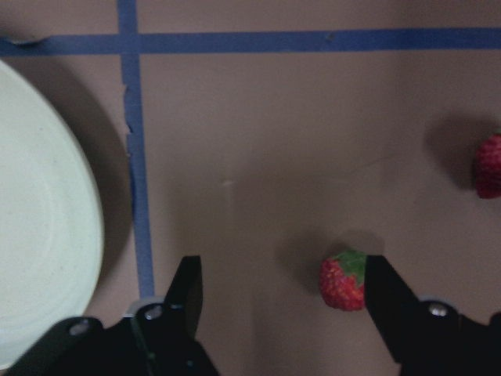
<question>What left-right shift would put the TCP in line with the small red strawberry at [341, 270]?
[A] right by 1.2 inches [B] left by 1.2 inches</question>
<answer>A</answer>
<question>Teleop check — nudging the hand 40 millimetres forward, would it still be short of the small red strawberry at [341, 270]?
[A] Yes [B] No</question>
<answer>B</answer>
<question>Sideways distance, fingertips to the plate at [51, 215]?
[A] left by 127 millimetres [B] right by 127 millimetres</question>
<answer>A</answer>
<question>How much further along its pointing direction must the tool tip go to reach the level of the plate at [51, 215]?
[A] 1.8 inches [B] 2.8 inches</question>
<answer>A</answer>
